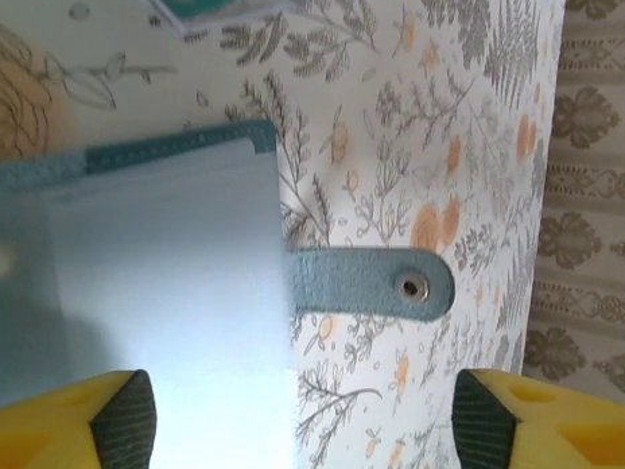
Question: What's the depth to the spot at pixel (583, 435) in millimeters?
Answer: 71 millimeters

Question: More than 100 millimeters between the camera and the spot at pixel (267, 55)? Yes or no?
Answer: yes

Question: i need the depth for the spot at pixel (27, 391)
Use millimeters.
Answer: 96 millimeters

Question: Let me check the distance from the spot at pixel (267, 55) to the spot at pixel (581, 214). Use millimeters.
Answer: 559 millimeters

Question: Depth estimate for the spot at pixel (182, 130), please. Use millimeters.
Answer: 121 millimeters

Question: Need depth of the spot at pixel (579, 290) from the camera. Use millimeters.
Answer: 612 millimeters

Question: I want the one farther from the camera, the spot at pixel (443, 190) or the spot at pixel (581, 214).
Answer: the spot at pixel (581, 214)

